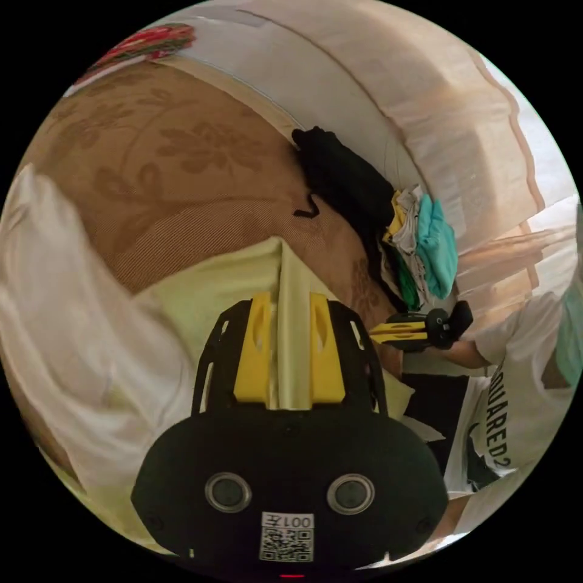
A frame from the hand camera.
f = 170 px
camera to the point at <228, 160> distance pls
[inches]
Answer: 10.7
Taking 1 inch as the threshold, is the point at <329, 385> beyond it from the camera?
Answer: yes
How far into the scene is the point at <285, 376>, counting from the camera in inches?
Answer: 9.2
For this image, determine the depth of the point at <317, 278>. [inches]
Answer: 12.3
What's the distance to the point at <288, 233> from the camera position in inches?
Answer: 13.7
